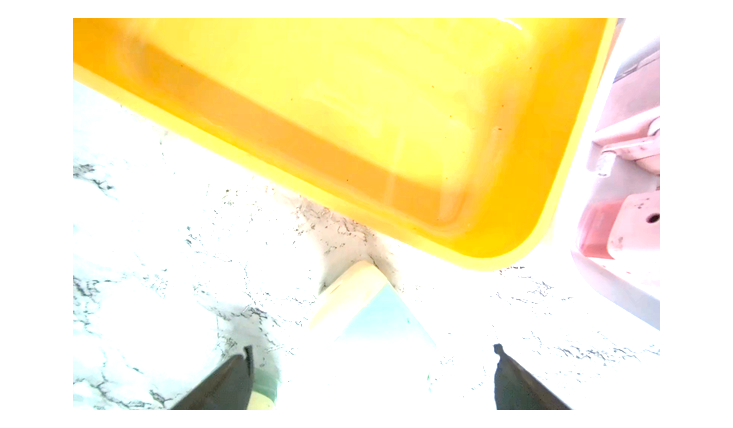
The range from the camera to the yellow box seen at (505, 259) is 16 cm.
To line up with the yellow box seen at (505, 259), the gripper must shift right.
